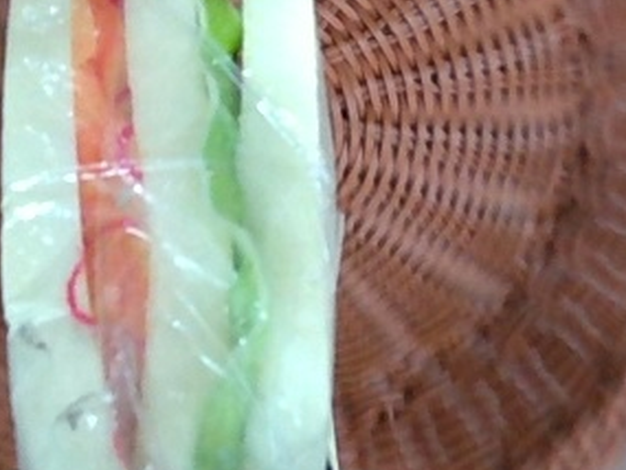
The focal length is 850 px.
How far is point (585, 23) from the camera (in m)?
0.24
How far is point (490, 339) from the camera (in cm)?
27.8
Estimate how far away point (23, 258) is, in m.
0.11
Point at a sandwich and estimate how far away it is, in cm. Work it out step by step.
Position in the image: (168, 203)
Edge pixels: (3, 259), (337, 259)
Size in pixels = 337 - 3 = 334 px
True size ~ 4.2 cm
Depth = focal length * true size / size in pixels = 850 * 4.2 / 334 = 10.7 cm
